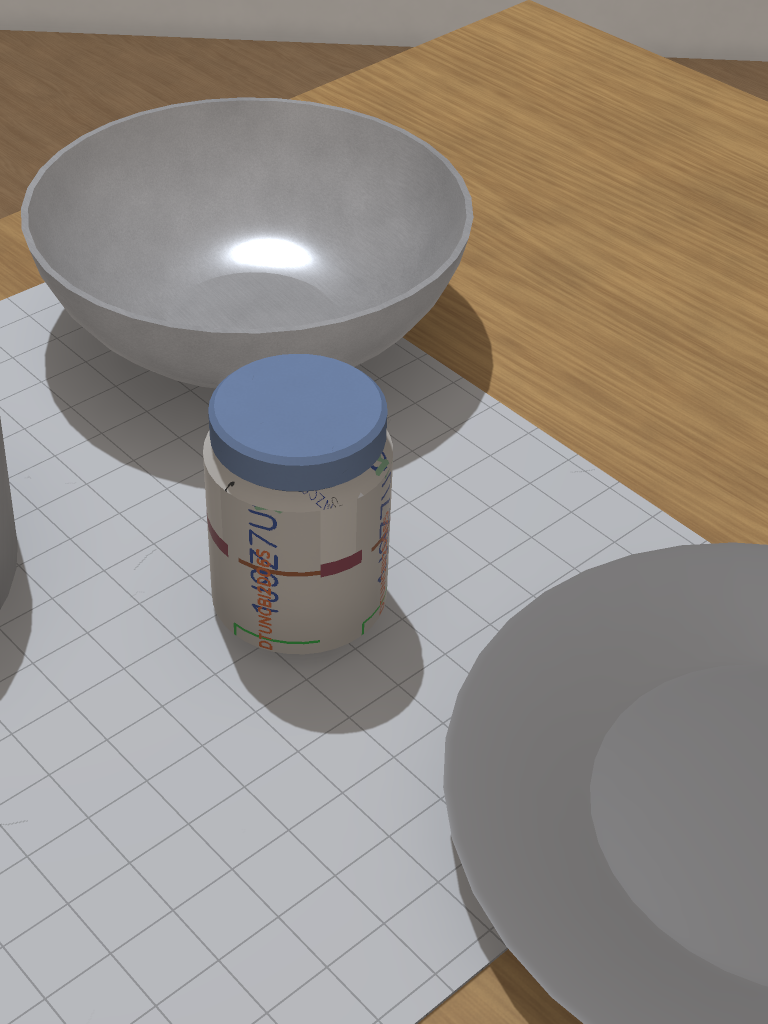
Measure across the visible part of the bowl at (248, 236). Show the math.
Actual size ~ 19.0 cm
Endpoints: (38, 269), (471, 203)
Size in pixels = sqrt((471 - 38)**2 + (269 - 203)**2) = 438 px
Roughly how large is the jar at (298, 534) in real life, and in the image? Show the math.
Actual size ~ 10.7 cm
Endpoints: (298, 354), (298, 653)
Size in pixels = 653 - 354 = 299 px
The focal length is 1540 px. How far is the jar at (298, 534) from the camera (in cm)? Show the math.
Depth = focal length * actual size / size in pixels = 1540 * 10.7 / 299 = 55.1 cm
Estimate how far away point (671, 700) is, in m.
0.549
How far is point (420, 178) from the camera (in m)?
0.722
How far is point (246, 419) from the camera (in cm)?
51.5
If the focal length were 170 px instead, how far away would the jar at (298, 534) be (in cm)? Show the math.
Depth = focal length * actual size / size in pixels = 170 * 10.7 / 299 = 6.1 cm
